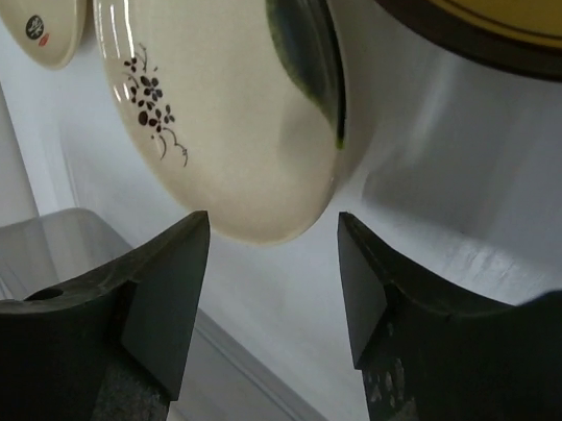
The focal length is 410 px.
How close are the fingertips to the cream plate at pixel 217,38, distance-wise? Answer in meters. Leave out the unit. 0.08
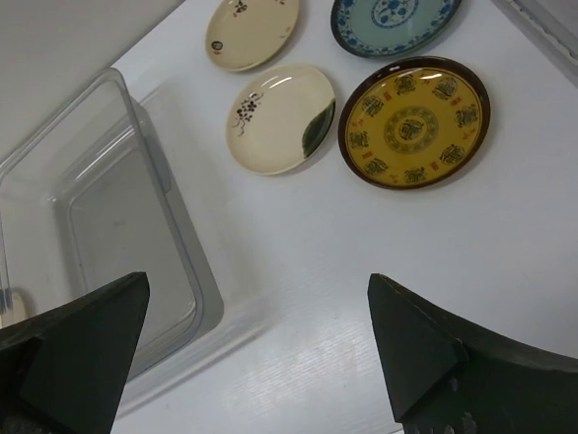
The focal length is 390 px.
How close are the fingertips to the yellow-and-black plate at pixel 414,122, distance-wise? Answer in meters. Leave out the unit. 0.34
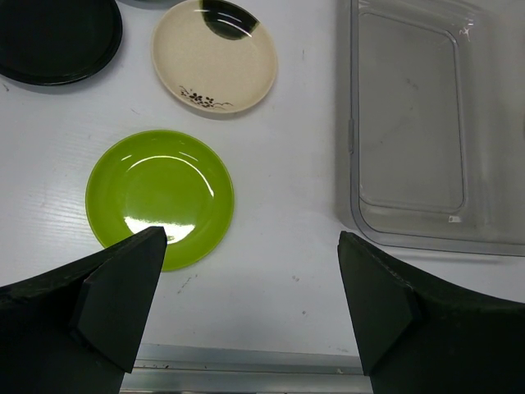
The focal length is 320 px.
How close are the fingertips to the cream floral plate at pixel 214,53, distance-wise? Answer in meters. Leave out the unit. 0.32
